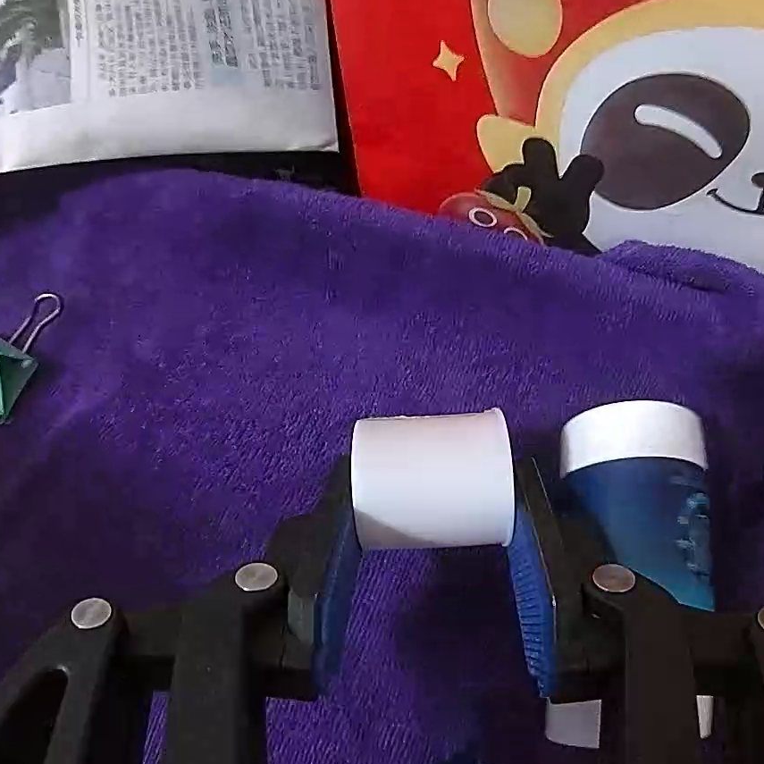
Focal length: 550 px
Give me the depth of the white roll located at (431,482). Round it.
10 cm.

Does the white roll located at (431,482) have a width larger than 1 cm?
Yes.

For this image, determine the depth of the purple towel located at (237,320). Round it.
17 cm.

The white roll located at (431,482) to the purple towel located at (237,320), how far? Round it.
10 cm.

